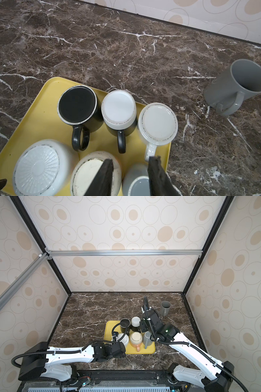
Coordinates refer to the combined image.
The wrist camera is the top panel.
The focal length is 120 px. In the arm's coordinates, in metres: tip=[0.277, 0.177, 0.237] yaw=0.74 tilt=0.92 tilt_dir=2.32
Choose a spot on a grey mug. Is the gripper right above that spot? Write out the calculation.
Grey mug: pixel (135, 186)
Where the gripper would land: (129, 159)
Error right in the image ≈ 0.009 m
Error up in the image ≈ -0.035 m
Image right, in the arm's axes = (cos(yaw), sin(yaw)) = (cos(0.74), sin(0.74)) = (0.738, 0.674)
Image up, in the arm's axes = (-sin(yaw), cos(yaw)) = (-0.674, 0.738)
Move = error right × image right + error up × image up = 0.009 × (0.738, 0.674) + (-0.035) × (-0.674, 0.738) = (0.030, -0.020) m
Goal = tip + move = (0.277, 0.177) + (0.030, -0.020) = (0.307, 0.157) m
Distance to move = √(0.030² + (-0.020)²) = 0.036 m
Lined up (within 0.02 m)? 0.036 ≥ 0.02, so no
